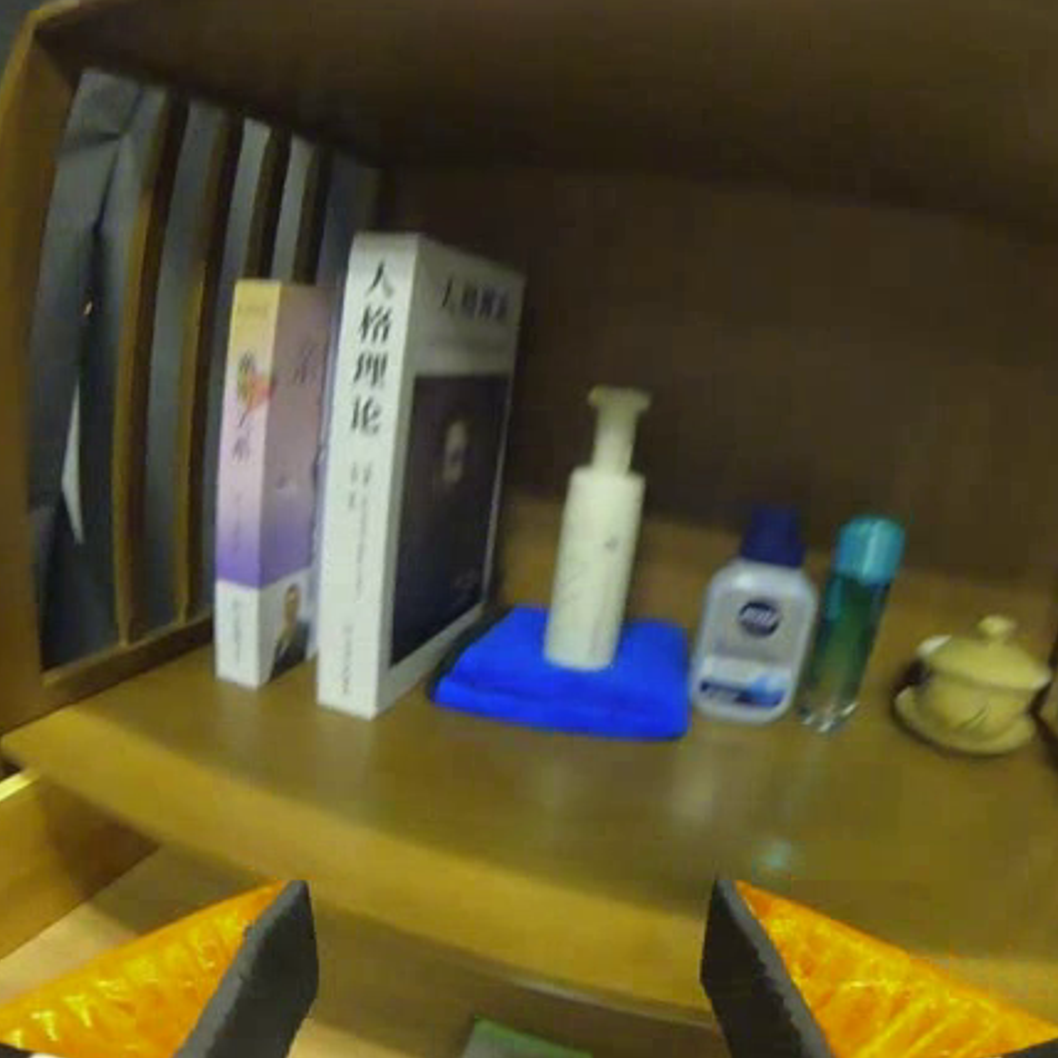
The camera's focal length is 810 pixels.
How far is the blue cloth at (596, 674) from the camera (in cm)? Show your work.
Physical size ≈ 12.5 cm
Endpoints: (457, 658), (685, 685)
Size in the image = sqrt((685 - 457)^2 + (685 - 658)^2) = 230 px
Distance = focal length * physical size / size in the image = 810 * 12.5 / 230 = 44.0 cm
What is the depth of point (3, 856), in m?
0.298
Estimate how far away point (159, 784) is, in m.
0.311
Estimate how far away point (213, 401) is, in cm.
41.8
